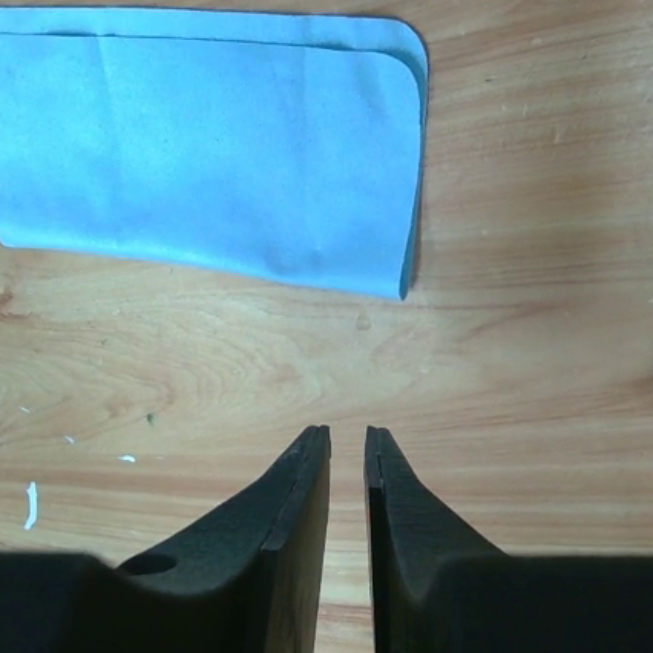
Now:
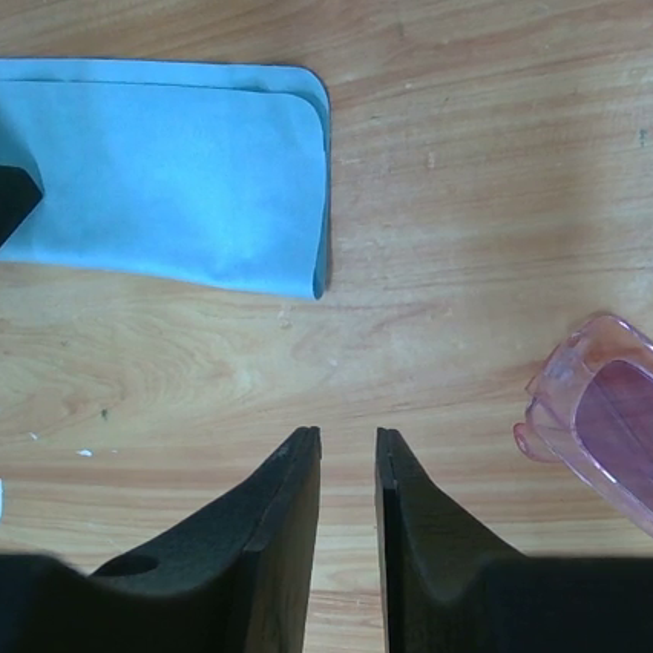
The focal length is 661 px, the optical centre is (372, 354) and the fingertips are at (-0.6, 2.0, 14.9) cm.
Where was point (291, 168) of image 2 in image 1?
[377, 143]
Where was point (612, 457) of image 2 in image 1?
out of view
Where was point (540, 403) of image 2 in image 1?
out of view
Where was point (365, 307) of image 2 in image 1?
[462, 307]
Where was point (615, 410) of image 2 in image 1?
out of view
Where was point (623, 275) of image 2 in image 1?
out of view
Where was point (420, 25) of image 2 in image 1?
out of view
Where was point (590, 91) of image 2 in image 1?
out of view
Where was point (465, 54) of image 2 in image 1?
[612, 0]
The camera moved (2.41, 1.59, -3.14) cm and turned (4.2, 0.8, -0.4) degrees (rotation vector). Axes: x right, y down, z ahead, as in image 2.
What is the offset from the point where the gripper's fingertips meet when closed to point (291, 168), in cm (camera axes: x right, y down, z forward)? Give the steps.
Same point in image 1: (377, 143)
Lens distortion: small
Corrected for the turn = (377, 143) rotated by (-4.2, -0.8, 0.4) degrees = (369, 195)
Parallax in x = 369 - 291 = 78 px
Pixels from centre = 369 - 372 = -3 px
Depth = (focal length * move right - pixels from centre * move ahead) / parallax = (661 * 2.41 - (-3) * (-3.14)) / 78 = (1593.01 - 9.42) / 78 = 1583.59 / 78 = 20.3 cm
Right of the camera = (x - centre x) * depth / focal length = (291 - 372) * 20.3 / 661 = -2.5 cm
Down from the camera = (y - centre y) * depth / focal length = (168 - 354) * 20.3 / 661 = -5.7 cm
Offset = (right, down, depth) - fingertips = (-2.5, -5.7, 20.3) - (-0.6, 2.0, 14.9) = (-1.9, -7.7, 5.4) cm
Between the fingers? no
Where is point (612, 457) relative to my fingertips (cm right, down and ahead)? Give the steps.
Same point in image 1: out of view, so can't triangulate
Depth by eye ~ 18.7 cm
Right of the camera = (x - centre x) * depth / focal length = (612 - 372) * 18.7 / 661 = 6.8 cm
Down from the camera = (y - centre y) * depth / focal length = (457 - 354) * 18.7 / 661 = 2.9 cm
Offset = (right, down, depth) - fingertips = (6.8, 2.9, 18.7) - (-0.6, 2.0, 14.9) = (7.4, 0.9, 3.8) cm
Between the fingers? no
